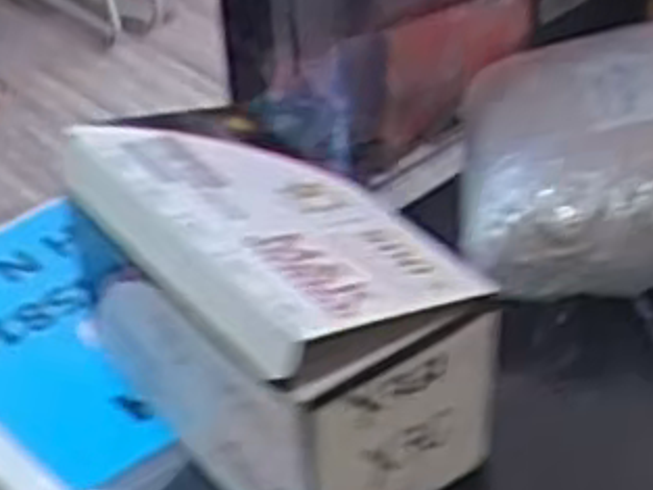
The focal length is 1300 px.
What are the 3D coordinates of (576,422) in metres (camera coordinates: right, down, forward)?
(0.124, 0.088, 0.643)

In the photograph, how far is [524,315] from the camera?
0.601m

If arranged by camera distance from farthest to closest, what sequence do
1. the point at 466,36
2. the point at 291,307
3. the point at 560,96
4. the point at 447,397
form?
the point at 466,36, the point at 560,96, the point at 447,397, the point at 291,307

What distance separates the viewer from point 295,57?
0.676 m

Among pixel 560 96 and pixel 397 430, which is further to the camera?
pixel 560 96

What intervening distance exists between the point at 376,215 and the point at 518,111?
5.52 inches

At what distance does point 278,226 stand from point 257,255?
0.026 meters

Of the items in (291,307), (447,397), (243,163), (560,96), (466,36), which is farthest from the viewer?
(466,36)

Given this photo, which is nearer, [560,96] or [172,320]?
[172,320]

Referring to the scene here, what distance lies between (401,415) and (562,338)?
158 millimetres

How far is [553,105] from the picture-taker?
624 mm

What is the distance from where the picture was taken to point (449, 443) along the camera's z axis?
512 millimetres

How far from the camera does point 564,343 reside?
0.617 meters

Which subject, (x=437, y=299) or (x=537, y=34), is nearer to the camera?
(x=437, y=299)

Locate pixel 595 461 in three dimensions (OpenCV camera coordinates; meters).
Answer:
(0.137, 0.110, 0.657)

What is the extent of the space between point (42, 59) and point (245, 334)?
8.370ft

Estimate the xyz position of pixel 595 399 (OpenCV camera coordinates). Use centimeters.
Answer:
(13.3, 7.6, 64.1)

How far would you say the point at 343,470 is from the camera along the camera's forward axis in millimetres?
482

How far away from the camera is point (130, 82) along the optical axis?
9.510 feet

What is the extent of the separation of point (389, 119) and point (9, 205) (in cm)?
204.4

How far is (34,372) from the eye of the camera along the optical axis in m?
0.616

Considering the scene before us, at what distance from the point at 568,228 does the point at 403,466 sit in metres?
0.145

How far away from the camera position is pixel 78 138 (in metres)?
0.541
